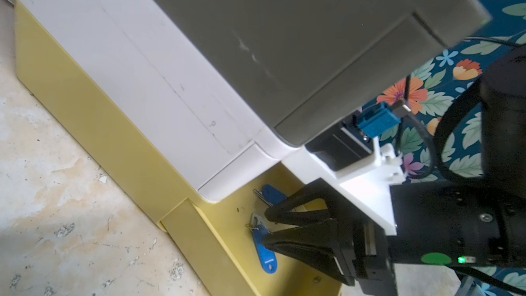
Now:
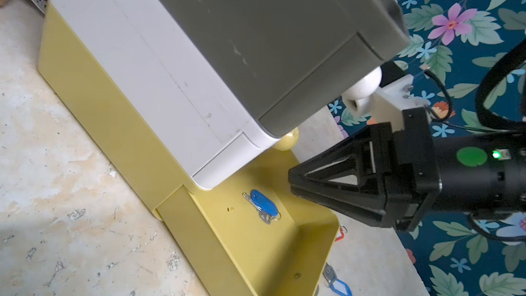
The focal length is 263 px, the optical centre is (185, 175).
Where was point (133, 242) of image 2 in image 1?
[130, 254]
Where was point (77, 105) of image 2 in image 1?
[56, 107]
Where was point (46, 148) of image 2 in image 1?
[24, 159]
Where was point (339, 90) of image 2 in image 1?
moved
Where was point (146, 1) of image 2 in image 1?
out of view
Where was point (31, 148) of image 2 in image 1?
[8, 162]
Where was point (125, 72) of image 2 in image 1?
[100, 66]
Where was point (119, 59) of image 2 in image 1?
[91, 51]
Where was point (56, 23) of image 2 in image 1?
[18, 14]
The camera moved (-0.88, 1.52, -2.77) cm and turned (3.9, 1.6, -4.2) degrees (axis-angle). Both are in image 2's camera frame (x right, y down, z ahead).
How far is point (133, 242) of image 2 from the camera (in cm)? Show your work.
In image 1: (130, 254)
Lens distortion: small
With the camera's turn undone = (130, 254) rotated by (-3.9, -1.6, 4.2) degrees = (114, 270)
Shift in y = 270 − 242 = 28 px
Pixels from centre = 270 − 175 = 95 px
Depth = (focal length × move down − pixels from centre × move ahead) ÷ shift = (263 × 1.52 − 95 × (-2.77)) ÷ 28 = (399.76 − (-263.15)) ÷ 28 = 662.91 ÷ 28 = 23.7 cm
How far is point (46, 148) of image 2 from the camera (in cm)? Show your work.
In image 1: (24, 159)
Lens distortion: small
With the camera's turn undone = (24, 159) rotated by (-3.9, -1.6, 4.2) degrees = (15, 165)
Shift in x = 15 − 46 = -31 px
Pixels from centre = 15 − 185 = -170 px
Depth = (focal length × move right − pixels from centre × move ahead) ÷ shift = (263 × (-0.88) − (-170) × (-2.77)) ÷ (-31) = (-231.44 − 470.9) ÷ (-31) = -702.34 ÷ (-31) = 22.7 cm
